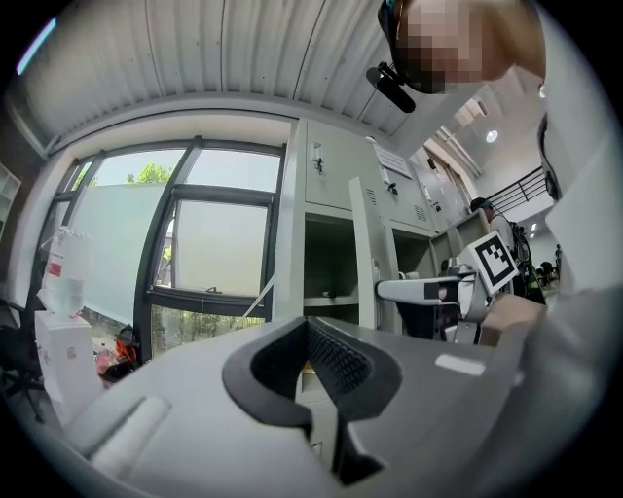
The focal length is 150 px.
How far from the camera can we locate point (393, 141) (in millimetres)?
1436

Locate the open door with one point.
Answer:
(369, 254)

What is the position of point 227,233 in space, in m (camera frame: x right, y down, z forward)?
(-0.653, -0.098, 1.097)

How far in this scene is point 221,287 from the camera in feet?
3.313

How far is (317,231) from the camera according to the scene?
1.542 feet

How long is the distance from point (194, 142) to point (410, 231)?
1.906m

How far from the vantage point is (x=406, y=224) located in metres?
0.476

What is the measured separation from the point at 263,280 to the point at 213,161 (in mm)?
1264

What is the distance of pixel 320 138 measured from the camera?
0.483m

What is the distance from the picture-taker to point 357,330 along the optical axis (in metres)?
0.084

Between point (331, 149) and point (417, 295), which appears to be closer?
point (417, 295)

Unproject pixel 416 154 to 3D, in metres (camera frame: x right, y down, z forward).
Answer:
(1.765, -1.510, 1.861)

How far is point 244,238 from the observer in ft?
3.699

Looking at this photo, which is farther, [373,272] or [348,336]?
[373,272]

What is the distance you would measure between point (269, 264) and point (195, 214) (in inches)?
30.73

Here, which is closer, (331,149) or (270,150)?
(331,149)

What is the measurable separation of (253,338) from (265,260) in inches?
39.18

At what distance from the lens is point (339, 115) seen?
4.123 ft
